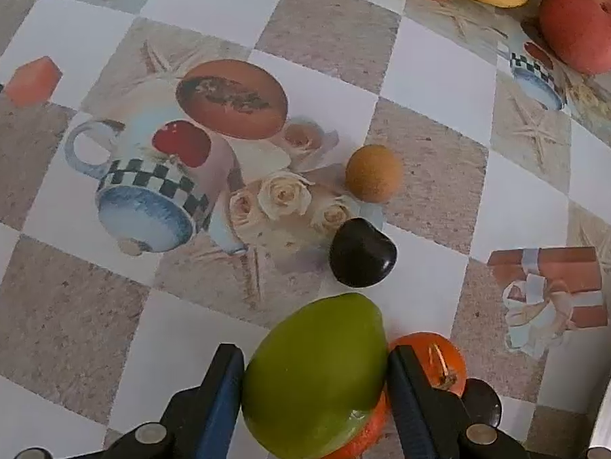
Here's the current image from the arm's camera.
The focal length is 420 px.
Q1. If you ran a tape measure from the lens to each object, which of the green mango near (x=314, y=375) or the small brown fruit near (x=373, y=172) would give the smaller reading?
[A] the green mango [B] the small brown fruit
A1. A

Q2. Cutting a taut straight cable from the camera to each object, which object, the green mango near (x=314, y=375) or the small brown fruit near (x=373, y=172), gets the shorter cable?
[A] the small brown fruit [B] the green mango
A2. B

